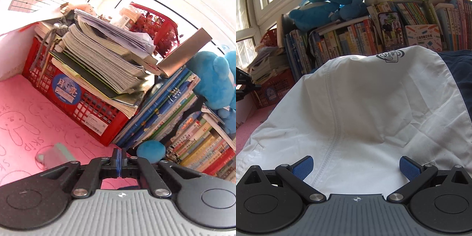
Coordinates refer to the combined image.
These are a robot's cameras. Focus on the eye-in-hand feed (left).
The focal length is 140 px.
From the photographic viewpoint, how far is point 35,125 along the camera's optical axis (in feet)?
0.88

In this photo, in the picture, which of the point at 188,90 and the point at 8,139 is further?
the point at 188,90

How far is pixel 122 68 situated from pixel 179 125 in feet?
0.73

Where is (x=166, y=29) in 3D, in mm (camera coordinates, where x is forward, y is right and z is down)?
(257, 109, -202)

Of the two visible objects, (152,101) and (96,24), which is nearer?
(96,24)

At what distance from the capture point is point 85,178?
0.07m

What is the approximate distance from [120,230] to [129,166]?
69mm

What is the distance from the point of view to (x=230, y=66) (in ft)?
0.94

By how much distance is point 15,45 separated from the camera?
0.26 m

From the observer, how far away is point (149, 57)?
0.26 meters

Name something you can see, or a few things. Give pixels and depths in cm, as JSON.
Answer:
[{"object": "pink rabbit-print mat", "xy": [11, 113], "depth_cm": 24.2}, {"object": "blue plush ball", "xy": [151, 149], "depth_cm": 34.1}, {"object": "red crate", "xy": [92, 117], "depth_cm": 35.0}]

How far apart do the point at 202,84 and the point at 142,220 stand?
1.144ft

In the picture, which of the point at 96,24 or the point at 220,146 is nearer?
the point at 96,24

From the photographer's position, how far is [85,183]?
0.07m

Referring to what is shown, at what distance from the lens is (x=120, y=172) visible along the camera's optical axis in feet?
0.34

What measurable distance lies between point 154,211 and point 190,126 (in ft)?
1.18

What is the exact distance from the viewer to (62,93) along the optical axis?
350 millimetres

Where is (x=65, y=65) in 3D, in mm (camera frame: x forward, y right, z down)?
(236, -99, -99)
